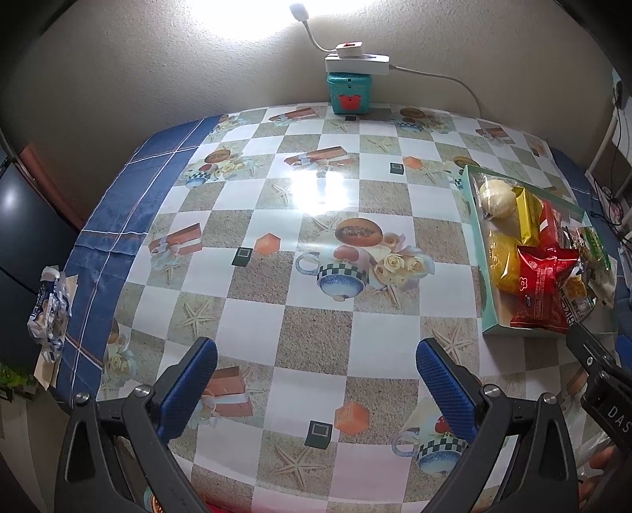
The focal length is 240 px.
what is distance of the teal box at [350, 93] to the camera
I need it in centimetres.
34.9 centimetres
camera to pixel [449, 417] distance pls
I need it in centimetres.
6.9 centimetres
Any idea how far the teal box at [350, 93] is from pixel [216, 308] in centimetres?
41.3 centimetres
